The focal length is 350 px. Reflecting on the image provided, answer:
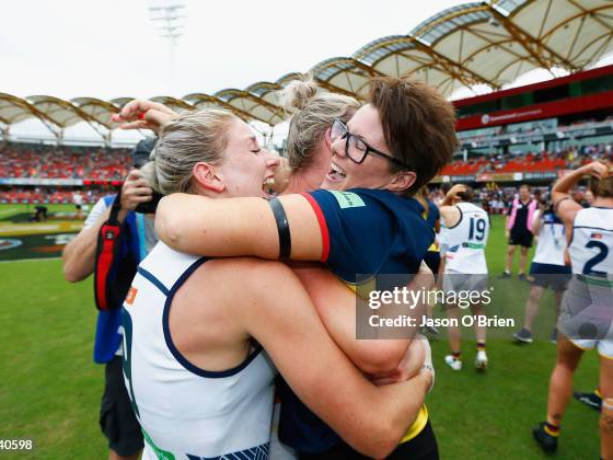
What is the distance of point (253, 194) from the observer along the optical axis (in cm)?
141

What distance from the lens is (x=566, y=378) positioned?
3316 mm

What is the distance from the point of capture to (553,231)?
20.3 ft

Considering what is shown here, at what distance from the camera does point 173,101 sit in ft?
141

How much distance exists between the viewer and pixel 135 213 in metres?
2.39

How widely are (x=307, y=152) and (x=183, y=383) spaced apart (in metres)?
1.16

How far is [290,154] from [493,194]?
3872 cm

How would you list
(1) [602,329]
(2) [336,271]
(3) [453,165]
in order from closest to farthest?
(2) [336,271], (1) [602,329], (3) [453,165]

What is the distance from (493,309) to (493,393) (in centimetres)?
260

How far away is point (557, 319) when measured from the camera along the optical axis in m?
3.31

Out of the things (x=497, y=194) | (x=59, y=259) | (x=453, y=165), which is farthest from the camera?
(x=453, y=165)

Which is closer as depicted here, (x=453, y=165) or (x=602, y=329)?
(x=602, y=329)

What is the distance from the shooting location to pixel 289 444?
133cm

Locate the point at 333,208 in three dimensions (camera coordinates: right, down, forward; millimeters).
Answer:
(75, -61, 1005)

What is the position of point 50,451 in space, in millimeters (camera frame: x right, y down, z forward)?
(-2291, 1985, 3093)

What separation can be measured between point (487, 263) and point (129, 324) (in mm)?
11635

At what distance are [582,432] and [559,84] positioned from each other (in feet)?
144

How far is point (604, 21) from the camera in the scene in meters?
30.1

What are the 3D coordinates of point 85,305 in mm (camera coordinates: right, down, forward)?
(-4575, 1553, 7179)

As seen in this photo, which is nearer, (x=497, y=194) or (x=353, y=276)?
(x=353, y=276)

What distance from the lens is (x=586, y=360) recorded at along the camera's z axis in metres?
5.12

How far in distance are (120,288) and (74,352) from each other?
12.4ft
